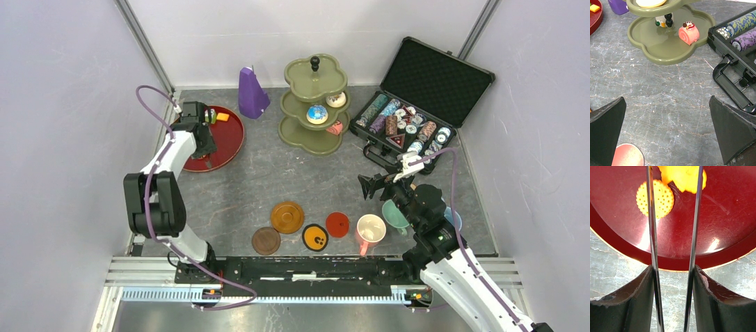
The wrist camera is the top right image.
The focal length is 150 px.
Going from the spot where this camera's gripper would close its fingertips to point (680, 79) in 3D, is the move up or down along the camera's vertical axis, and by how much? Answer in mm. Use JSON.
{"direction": "up", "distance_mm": 28}

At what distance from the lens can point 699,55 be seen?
421 millimetres

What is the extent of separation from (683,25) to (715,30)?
84 mm

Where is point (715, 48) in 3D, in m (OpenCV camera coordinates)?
(0.114, -0.092, 0.403)

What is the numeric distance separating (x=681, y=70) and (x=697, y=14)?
23.0 cm

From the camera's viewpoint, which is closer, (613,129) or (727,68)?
(613,129)

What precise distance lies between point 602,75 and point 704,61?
0.29m

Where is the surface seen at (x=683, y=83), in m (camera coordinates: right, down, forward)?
(0.026, 0.002, 0.378)

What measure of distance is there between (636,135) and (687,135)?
10.9 cm

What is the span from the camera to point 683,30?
0.41 metres

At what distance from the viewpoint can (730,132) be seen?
101 millimetres

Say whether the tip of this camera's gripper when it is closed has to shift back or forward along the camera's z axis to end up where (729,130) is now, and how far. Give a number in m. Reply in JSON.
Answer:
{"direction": "back", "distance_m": 0.046}

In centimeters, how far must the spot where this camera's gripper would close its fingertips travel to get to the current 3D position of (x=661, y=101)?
21.3

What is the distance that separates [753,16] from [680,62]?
21.9 cm

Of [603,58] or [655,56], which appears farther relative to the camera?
[603,58]

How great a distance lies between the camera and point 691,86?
372 millimetres

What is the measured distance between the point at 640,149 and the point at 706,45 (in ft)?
1.07

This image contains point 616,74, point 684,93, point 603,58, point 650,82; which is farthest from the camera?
point 603,58

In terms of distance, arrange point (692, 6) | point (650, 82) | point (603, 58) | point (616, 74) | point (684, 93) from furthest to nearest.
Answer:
point (692, 6), point (603, 58), point (616, 74), point (650, 82), point (684, 93)

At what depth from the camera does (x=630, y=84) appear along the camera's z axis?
395mm

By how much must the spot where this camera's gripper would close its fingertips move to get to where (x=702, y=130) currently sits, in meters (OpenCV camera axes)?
(0.067, 0.082, 0.165)

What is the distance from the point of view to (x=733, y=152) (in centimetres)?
9.7

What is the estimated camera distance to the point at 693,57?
42.0 centimetres

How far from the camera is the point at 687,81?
0.38 m

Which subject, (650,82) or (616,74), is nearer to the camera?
(650,82)

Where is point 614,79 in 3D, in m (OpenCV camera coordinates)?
(-0.161, -0.010, 0.409)

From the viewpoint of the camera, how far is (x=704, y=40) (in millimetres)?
429
